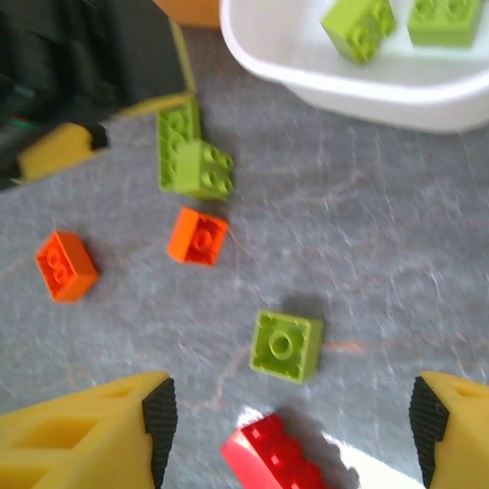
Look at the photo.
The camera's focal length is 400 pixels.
Input: When packing items in order from the camera's right side to its left side, would the gripper be packed after the orange lego at column 68, row 272?
Output: no
Input: Would the camera flash's light be stronger by the time it reached the orange lego at column 68, row 272 than at the small lime brick at column 356, row 24?
Output: no
Input: Would the small lime brick at column 356, row 24 lead if the small lime brick at column 356, row 24 and the orange lego at column 68, row 272 got reeled in toward the camera together?
Output: yes
Input: If the small lime brick at column 356, row 24 is to end up where the orange lego at column 68, row 272 is now, must it go right or left in the camera view?
Output: left
